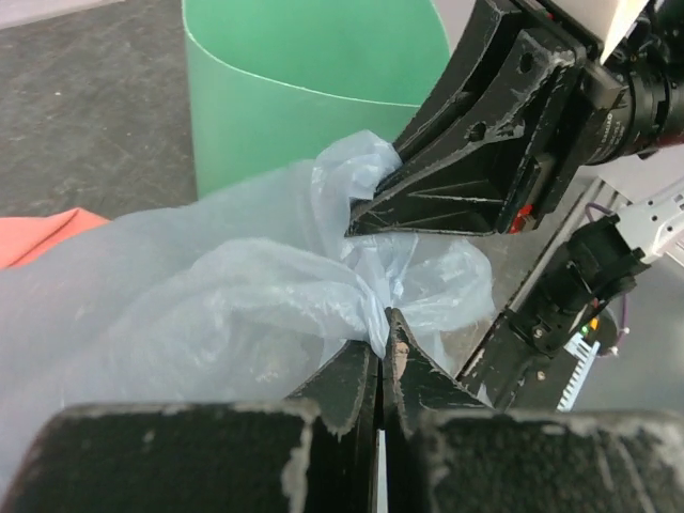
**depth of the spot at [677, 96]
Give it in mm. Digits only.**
202

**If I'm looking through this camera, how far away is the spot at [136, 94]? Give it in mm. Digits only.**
616

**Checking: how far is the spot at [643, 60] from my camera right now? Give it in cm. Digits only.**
20.2

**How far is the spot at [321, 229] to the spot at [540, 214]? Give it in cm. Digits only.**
10.9

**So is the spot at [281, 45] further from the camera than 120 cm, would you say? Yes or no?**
No

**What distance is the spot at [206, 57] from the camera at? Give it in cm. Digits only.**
30.7

